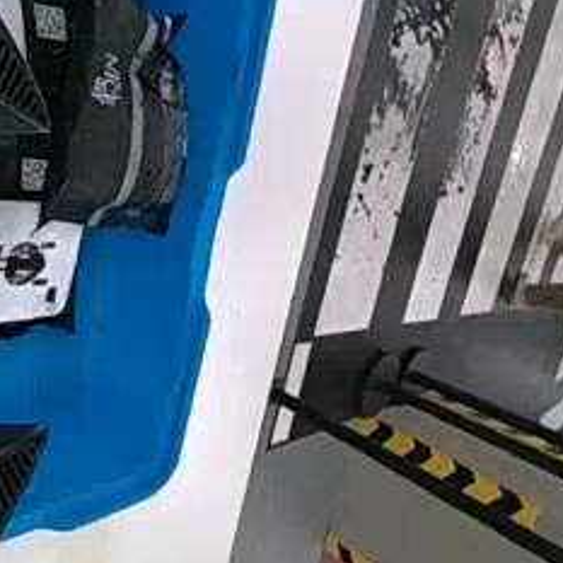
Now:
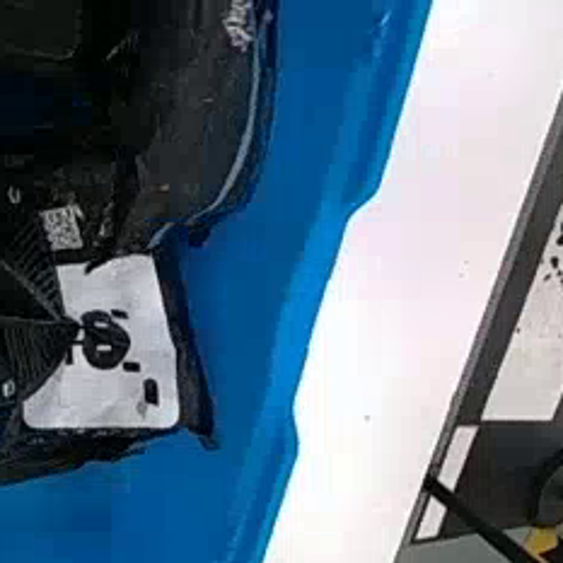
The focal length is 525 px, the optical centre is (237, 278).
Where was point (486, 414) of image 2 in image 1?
[318, 330]
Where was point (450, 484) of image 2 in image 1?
[295, 393]
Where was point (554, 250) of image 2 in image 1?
[359, 186]
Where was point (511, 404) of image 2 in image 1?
[336, 320]
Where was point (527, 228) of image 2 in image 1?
[339, 168]
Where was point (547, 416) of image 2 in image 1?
[364, 326]
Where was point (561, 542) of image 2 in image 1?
[381, 424]
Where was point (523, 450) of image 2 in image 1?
[348, 356]
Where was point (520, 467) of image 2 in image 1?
[347, 370]
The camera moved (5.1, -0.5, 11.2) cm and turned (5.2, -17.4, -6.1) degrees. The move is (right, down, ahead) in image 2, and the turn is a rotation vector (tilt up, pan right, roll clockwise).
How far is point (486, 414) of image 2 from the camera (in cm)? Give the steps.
In image 1: (318, 330)
Lens distortion: small
Without the rotation = (318, 330) rotated by (-5.2, 17.4, 6.1) degrees = (488, 405)
Disparity in y = 405 - 414 = -9 px, too small to triangulate
Depth by eye ~ 167.8 cm
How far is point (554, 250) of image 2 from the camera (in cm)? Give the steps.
In image 1: (359, 186)
Lens distortion: small
Without the rotation = (359, 186) rotated by (-5.2, 17.4, 6.1) degrees = (551, 250)
Disparity in x = 551 - 554 = -3 px, too small to triangulate
Depth by eye ~ 158.2 cm
